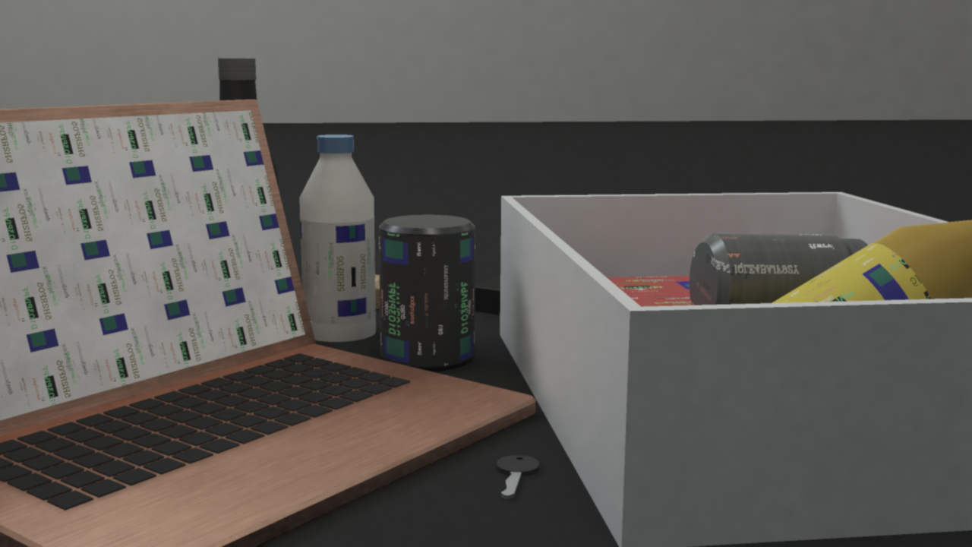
Question: Nearer to camera: the key seen at (x=515, y=471), or point (x=212, y=167)?
Answer: The key seen at (x=515, y=471) is in front.

Question: From the camera, how far is point (x=21, y=257)? A rough figure will do.
Answer: It's 0.65m away.

Question: distance from camera to the can seen at (x=427, y=291)? A rough figure will do.
Answer: Roughly 0.77m.

Question: The laptop seen at (x=184, y=344) or the bottle seen at (x=338, y=245), farther from camera?
Answer: The bottle, by depth.

Question: What's the camera's distance to point (x=585, y=81)? A rough figure will do.
Answer: It's about 3.74m away.

Question: From the camera, how far is point (x=959, y=327)? A rough figure will do.
Answer: The depth is 0.51m.

Question: Say the depth of point (x=102, y=336). A rough figure will do.
Answer: Around 0.68m.

